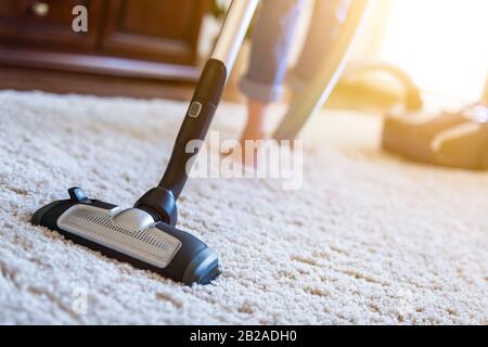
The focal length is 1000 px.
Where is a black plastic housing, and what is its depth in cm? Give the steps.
Pixel: (177, 269)
Edges: (36, 213), (216, 269)
Span in pixels = √((216 - 36)² + (269 - 213)²) = 189 px
Physical span ≈ 28.3 cm
Distance from the camera = focal length × physical span / span in pixels = 1000 × 28.3 / 189 = 149.7 cm
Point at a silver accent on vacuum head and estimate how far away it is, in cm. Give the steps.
Pixel: (122, 232)
Edges: (61, 215), (177, 251)
Span in pixels = √((177 - 61)² + (251 - 215)²) = 121 px
Physical span ≈ 18.6 cm
Distance from the camera = focal length × physical span / span in pixels = 1000 × 18.6 / 121 = 153.7 cm
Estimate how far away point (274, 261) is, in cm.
165.8
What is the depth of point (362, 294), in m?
1.600
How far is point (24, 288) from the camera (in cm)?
138.2
